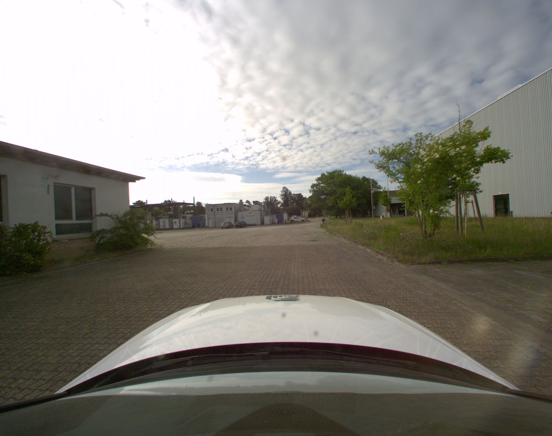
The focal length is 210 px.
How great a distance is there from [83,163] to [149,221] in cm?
389

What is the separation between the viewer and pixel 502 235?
20.8 feet

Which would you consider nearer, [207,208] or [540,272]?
[540,272]

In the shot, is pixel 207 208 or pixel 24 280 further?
pixel 207 208

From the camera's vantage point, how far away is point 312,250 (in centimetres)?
923

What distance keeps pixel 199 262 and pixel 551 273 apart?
9224 millimetres

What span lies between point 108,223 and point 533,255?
16459 mm

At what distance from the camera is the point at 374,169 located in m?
8.64

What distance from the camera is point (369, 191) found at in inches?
2489

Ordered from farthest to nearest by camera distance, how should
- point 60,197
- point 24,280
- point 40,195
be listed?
1. point 60,197
2. point 40,195
3. point 24,280

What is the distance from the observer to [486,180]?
27268 mm

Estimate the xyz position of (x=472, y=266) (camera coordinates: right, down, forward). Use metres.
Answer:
(4.96, 1.26, 5.32)

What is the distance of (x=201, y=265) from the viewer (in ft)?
22.7

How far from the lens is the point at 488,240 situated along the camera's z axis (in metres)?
6.53

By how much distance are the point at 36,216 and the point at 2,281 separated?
309 centimetres

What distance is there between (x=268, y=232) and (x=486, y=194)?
1154 inches

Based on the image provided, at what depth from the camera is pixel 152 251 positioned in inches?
430

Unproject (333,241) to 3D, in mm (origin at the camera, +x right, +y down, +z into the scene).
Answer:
(3114, 1408, 12065)

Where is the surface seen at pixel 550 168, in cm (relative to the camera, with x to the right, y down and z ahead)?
(2659, -466, 2028)

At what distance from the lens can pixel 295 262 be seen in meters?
6.89

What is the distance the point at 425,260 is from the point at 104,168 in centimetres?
1359

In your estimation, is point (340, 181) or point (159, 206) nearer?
point (159, 206)

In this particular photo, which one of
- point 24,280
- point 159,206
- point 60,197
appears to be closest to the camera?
point 24,280
